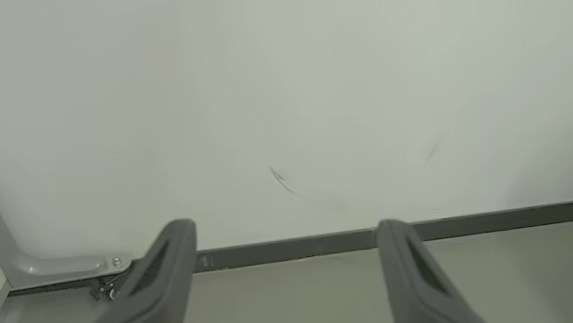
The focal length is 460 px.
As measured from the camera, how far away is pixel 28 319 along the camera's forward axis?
2.604ft

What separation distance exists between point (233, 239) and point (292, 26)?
0.398m

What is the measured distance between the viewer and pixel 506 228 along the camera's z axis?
89.3cm

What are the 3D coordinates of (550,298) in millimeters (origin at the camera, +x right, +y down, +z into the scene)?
(445, 230, 730)

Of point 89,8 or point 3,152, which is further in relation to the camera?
point 3,152

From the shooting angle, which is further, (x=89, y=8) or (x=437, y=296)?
(x=89, y=8)

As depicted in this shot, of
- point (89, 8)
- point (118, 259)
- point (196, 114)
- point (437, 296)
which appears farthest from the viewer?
point (118, 259)

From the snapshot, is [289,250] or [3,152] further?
[289,250]

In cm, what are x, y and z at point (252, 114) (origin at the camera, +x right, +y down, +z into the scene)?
(-5.4, -7.5, 74.9)

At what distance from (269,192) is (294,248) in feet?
0.436

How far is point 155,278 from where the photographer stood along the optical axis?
0.088m

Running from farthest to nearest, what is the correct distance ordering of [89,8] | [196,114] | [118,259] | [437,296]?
[118,259]
[196,114]
[89,8]
[437,296]

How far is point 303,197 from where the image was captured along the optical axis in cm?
82.5

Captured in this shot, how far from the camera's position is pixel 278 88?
2.406 feet

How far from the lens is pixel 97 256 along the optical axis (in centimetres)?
82.9

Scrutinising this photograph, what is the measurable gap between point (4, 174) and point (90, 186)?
0.141 metres

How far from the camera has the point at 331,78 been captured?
0.730m

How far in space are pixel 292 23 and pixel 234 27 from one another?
0.278ft

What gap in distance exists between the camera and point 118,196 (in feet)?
2.606

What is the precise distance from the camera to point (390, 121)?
76.9 cm

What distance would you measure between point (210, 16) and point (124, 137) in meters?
0.239

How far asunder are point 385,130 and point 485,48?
0.200 metres

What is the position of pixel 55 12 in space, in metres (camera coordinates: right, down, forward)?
(-0.329, -0.211, 0.667)
